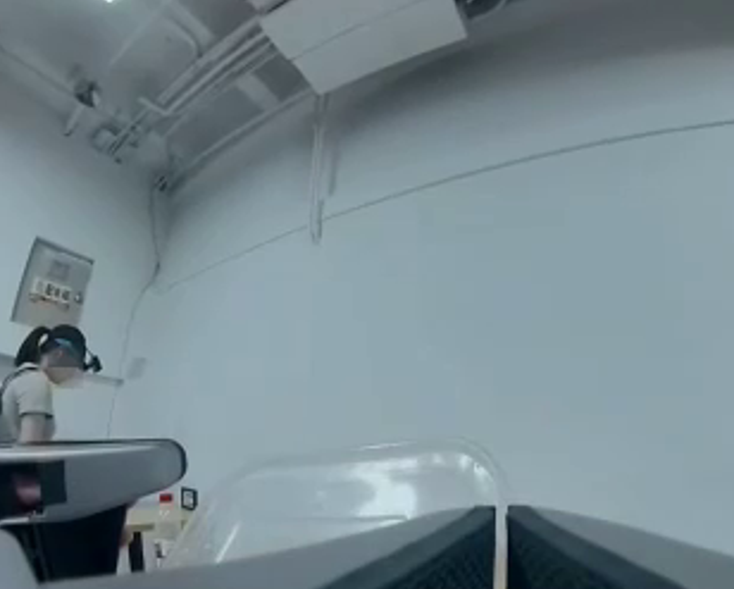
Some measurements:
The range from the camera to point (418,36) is 63.1 in.
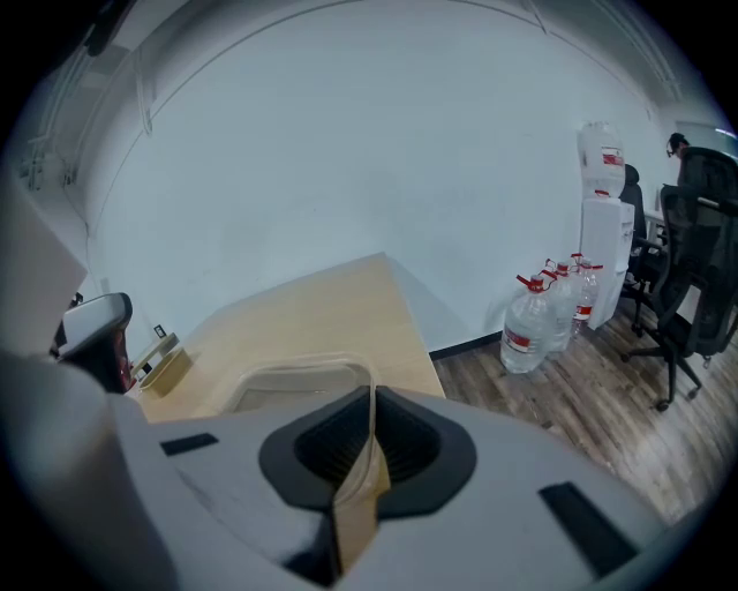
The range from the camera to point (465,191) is 25.9 in.
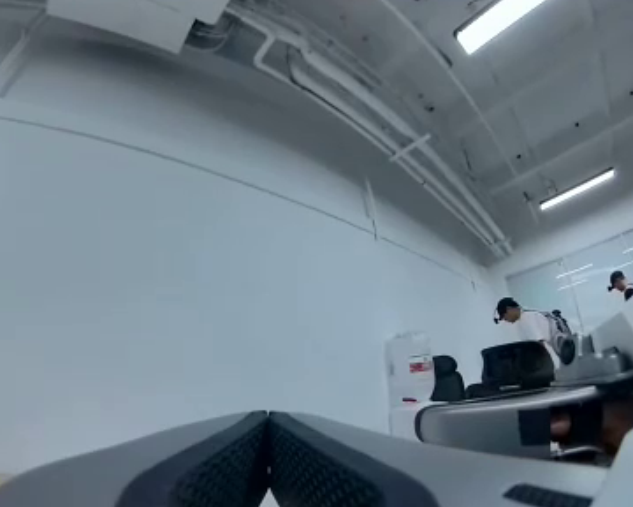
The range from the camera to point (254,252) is 53.1 in.
